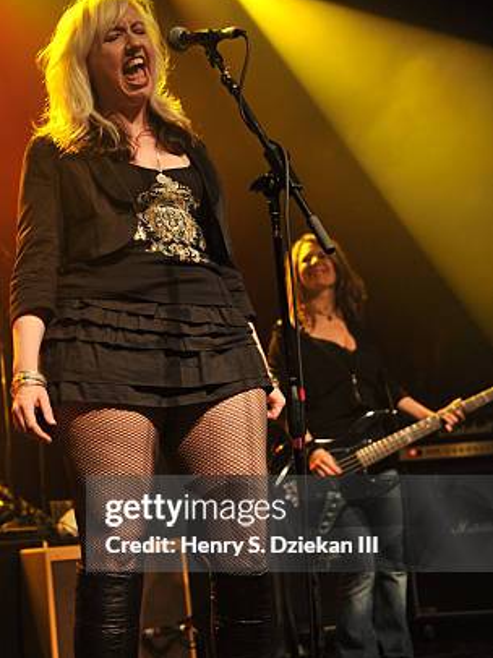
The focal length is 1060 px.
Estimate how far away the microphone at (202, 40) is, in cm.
240.6
